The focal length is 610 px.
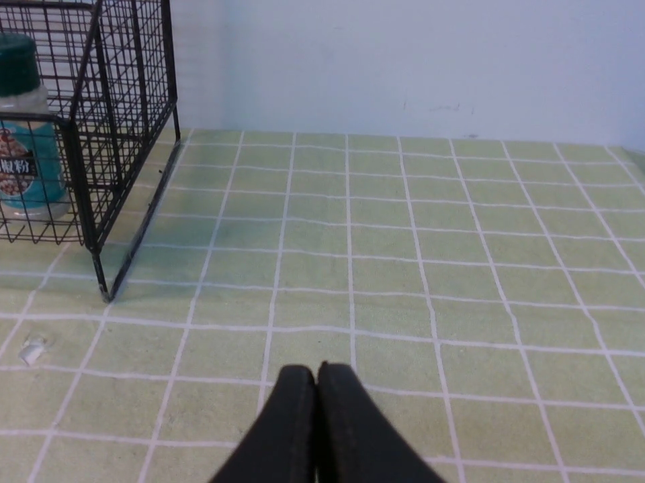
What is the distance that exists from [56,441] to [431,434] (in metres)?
0.177

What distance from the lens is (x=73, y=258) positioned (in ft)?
1.300

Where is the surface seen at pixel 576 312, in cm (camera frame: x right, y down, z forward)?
(15.4, 4.3, 37.8)

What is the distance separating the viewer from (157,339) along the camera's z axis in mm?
338

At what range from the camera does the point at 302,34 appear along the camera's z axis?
20.45 inches

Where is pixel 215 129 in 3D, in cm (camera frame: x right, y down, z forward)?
(-10.0, -10.4, 56.6)

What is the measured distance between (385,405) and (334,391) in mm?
218

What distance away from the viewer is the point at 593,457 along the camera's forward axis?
11.38 inches

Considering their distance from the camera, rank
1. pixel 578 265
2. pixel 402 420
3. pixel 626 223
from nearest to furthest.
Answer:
pixel 402 420, pixel 578 265, pixel 626 223

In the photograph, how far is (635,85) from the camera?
54.2cm

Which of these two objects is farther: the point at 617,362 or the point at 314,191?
the point at 314,191

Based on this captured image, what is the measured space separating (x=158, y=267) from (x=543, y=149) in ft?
1.181

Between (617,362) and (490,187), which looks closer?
(617,362)

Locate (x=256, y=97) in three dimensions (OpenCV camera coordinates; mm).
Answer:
(-60, -130, 552)

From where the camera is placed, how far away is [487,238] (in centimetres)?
43.9

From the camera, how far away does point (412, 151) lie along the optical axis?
0.542 meters

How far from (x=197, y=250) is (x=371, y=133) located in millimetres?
232

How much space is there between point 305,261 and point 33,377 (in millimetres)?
178

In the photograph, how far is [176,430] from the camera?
28.9 cm

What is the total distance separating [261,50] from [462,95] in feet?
0.596

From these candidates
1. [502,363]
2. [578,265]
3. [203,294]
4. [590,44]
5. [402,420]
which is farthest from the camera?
[590,44]

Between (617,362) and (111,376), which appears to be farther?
(617,362)

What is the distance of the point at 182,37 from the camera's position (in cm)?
52.2
